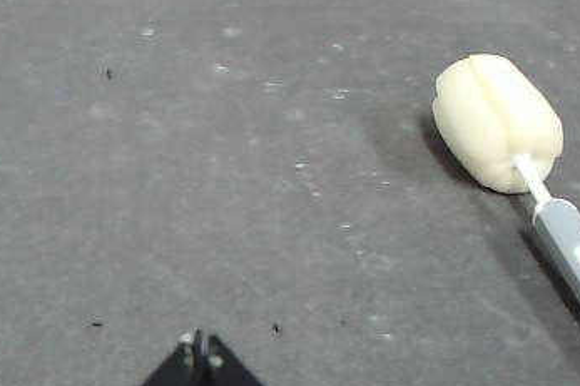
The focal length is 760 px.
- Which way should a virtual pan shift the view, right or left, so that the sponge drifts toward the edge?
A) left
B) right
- A
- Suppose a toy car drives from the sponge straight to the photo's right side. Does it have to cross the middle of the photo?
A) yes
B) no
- B
